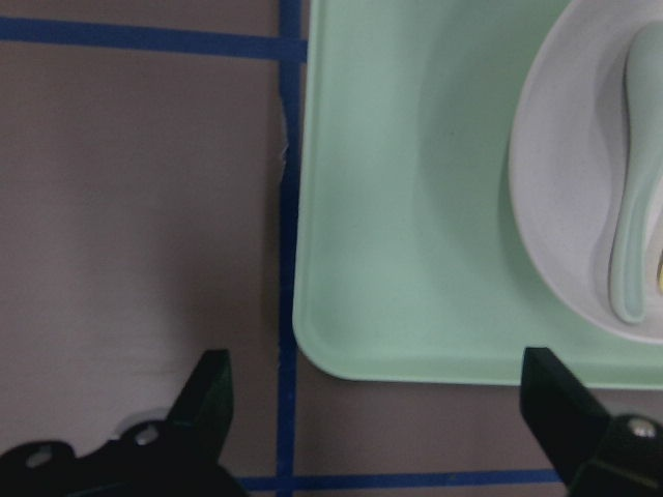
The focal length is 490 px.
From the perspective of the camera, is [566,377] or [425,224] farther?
[425,224]

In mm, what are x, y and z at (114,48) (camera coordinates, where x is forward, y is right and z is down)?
(213, -99, -88)

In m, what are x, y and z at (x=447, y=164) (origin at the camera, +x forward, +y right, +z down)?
(0.238, 0.053, -0.041)

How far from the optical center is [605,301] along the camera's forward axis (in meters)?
0.26

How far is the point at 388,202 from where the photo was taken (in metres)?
0.24

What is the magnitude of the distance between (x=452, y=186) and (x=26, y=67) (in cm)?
20.1

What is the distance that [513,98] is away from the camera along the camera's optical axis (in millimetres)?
235

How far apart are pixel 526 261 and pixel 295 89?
0.483 feet

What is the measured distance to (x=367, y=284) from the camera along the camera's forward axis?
24.9 centimetres

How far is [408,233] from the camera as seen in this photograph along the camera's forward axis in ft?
0.80

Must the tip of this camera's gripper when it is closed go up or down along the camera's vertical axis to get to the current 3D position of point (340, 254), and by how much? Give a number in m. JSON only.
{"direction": "up", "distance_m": 0.035}

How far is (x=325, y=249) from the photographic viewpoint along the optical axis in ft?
0.80

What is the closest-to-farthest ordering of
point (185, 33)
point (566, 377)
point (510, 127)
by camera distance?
1. point (566, 377)
2. point (185, 33)
3. point (510, 127)

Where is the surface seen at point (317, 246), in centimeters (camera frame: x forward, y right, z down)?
(24.2, -1.1, 0.0)

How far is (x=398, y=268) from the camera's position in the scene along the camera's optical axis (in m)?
0.25

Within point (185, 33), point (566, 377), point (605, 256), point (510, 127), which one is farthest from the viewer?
point (605, 256)

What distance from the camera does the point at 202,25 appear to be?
8.48 inches

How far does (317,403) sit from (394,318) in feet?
0.21

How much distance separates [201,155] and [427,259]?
12.2 centimetres

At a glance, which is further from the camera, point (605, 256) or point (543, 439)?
point (605, 256)

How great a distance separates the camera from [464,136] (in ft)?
0.78

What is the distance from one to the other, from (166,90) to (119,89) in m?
0.02

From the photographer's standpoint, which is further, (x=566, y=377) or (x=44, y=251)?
(x=44, y=251)

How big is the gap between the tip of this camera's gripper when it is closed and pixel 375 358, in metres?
0.10

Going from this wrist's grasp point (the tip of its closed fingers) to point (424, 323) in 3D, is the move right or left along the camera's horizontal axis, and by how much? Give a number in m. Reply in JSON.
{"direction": "right", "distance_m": 0.033}

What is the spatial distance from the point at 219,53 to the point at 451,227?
13.8cm

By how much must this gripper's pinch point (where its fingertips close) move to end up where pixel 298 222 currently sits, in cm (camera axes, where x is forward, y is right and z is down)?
(7.5, -3.1, -5.1)
